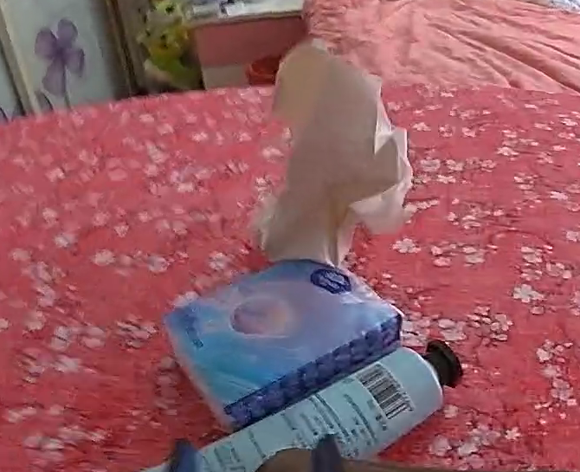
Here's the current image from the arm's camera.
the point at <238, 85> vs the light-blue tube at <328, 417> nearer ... The light-blue tube at <328, 417>.
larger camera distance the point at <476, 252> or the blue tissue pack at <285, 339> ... The point at <476, 252>.
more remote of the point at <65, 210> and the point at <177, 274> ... The point at <65, 210>.
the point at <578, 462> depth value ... 0.147 metres.
